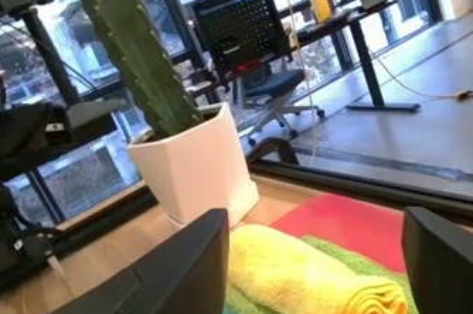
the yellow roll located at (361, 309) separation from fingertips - 6 in
